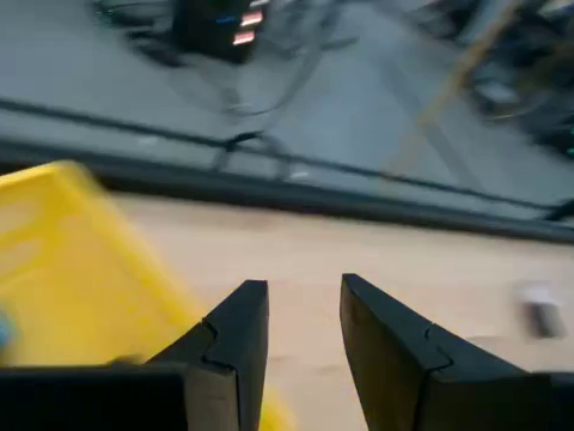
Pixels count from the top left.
Tell me the distance from the viewpoint to the spot at <49, 172>. (in meters)
approx. 0.17 m
Tell me the distance from the viewpoint to the spot at <329, 77>. (in meters)
approx. 2.90 m
Tell me the distance from the viewpoint to the spot at <289, 325>. (in meters)
approx. 0.24 m
Tell me the distance from the viewpoint to the spot at <513, 304>. (in meters)
approx. 0.38 m
Tell me the distance from the viewpoint to the spot at <20, 38>. (in meters)
approx. 1.61 m
